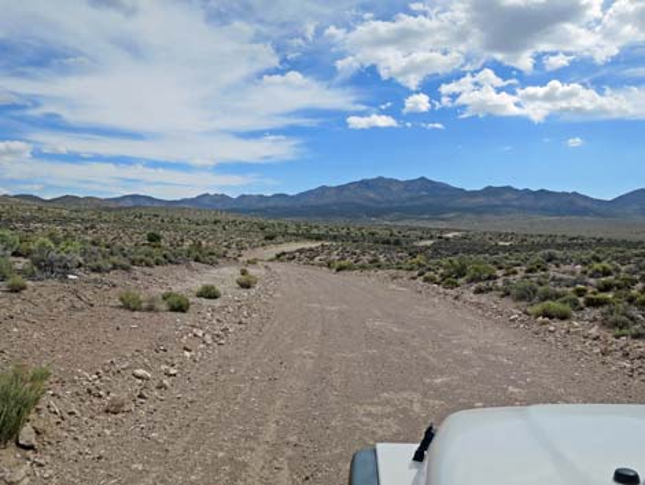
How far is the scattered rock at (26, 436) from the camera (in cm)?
530.9
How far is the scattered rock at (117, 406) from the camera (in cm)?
665.2
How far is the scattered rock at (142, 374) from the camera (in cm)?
789.5
